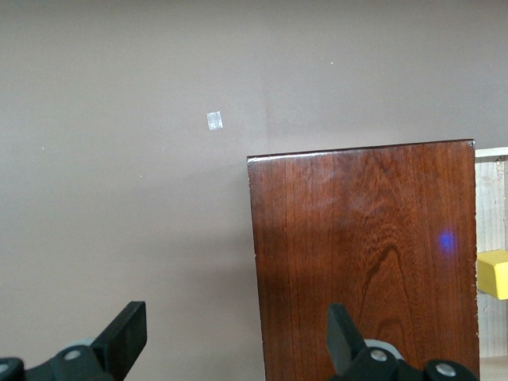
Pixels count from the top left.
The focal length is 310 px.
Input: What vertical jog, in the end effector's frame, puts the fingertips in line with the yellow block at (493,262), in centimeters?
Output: 5.0 centimeters down
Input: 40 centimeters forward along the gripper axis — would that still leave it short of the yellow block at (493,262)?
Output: no
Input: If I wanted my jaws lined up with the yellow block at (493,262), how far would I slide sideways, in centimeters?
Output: 32.6 centimeters to the right
